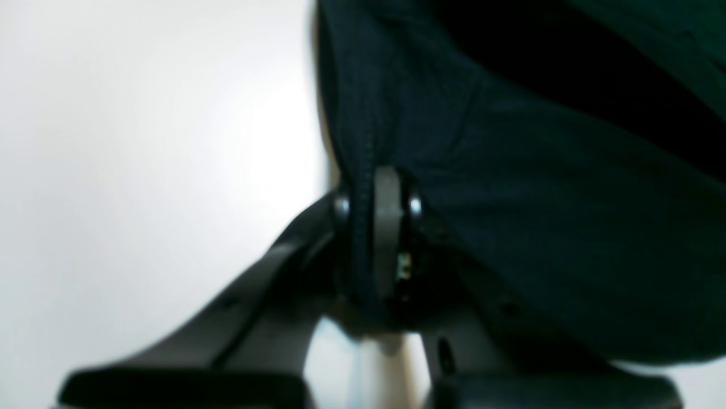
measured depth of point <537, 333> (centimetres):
5.5
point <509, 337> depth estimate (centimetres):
5.4
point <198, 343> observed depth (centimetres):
5.1
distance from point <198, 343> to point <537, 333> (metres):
0.059
